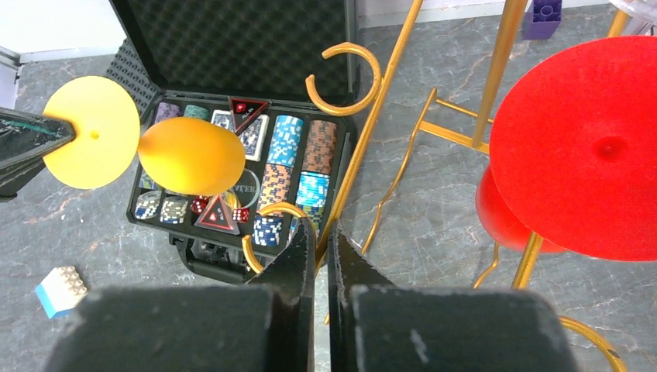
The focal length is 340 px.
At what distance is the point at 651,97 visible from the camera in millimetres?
113

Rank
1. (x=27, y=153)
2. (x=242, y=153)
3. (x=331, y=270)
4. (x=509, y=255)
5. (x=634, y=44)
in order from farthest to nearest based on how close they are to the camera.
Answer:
(x=509, y=255) > (x=242, y=153) > (x=27, y=153) > (x=634, y=44) > (x=331, y=270)

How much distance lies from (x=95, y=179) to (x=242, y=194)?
25.0cm

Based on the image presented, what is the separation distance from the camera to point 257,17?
1.366ft

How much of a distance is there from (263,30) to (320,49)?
0.08 m

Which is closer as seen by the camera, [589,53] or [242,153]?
[589,53]

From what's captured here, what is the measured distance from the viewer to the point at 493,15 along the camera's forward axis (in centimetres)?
46.6

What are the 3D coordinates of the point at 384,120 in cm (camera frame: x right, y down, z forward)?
(8.4, -9.7, 48.7)

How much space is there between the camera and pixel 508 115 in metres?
0.13

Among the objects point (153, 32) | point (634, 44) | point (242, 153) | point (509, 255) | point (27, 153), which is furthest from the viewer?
point (153, 32)

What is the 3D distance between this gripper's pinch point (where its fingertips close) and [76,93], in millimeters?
200

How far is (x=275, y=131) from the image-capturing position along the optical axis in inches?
18.02

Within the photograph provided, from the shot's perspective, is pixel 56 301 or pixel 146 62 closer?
pixel 146 62

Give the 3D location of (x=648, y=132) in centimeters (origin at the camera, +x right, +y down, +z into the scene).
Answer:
(10.8, -1.8, 11.2)

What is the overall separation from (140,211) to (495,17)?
589mm

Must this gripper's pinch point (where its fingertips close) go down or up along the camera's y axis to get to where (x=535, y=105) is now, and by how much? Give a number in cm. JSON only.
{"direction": "up", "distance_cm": 4.8}

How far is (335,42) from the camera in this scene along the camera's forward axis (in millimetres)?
407

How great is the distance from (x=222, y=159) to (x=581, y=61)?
285 mm

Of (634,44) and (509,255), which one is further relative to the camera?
(509,255)

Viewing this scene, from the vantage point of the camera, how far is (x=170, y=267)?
550 mm

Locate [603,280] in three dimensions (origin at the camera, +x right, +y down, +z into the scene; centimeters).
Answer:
(32.5, 11.0, 39.1)

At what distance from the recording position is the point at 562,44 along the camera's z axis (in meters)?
0.44

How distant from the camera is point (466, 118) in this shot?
45.5 cm

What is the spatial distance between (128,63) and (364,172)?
1.587ft

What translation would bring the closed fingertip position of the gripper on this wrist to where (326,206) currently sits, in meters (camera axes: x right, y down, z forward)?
(0.001, 0.008, 0.284)

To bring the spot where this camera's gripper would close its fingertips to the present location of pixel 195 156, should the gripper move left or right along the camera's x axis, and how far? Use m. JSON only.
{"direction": "left", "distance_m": 0.118}
